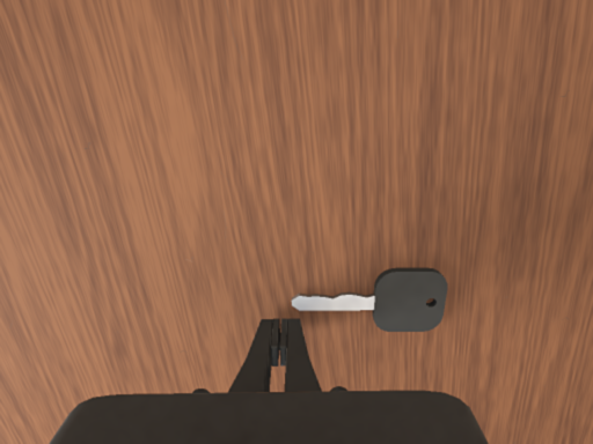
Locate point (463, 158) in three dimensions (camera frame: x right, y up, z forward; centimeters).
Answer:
(5.6, 2.1, 12.1)

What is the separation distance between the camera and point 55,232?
0.13 meters

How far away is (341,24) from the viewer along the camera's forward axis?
0.350ft

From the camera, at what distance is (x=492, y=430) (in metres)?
0.17

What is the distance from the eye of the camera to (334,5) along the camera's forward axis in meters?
0.10

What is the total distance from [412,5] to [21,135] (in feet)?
0.42

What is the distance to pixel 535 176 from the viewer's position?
4.84 inches

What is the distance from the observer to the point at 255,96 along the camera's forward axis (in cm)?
11.4

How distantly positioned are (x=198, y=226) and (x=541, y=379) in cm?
15.6

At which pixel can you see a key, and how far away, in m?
(392, 300), 0.137 m

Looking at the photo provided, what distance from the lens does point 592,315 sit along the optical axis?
0.469ft

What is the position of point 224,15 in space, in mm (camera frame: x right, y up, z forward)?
(-21, 60, 106)

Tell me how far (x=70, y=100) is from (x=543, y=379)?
209 mm

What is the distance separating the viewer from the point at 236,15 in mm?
106
